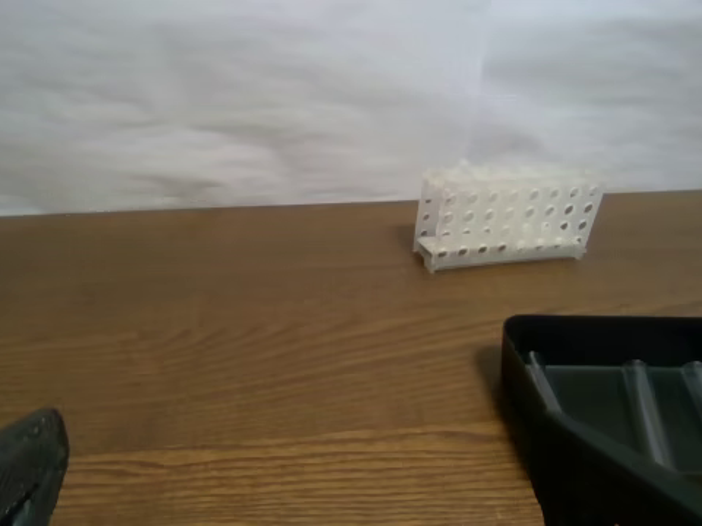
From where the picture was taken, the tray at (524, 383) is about 12.3 inches away.
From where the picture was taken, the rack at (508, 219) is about 19.5 inches away.
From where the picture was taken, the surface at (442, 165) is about 25.6 inches away.
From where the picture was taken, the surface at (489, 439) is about 12.5 inches away.
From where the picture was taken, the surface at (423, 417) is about 12.9 inches away.
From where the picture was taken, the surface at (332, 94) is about 22.6 inches away.
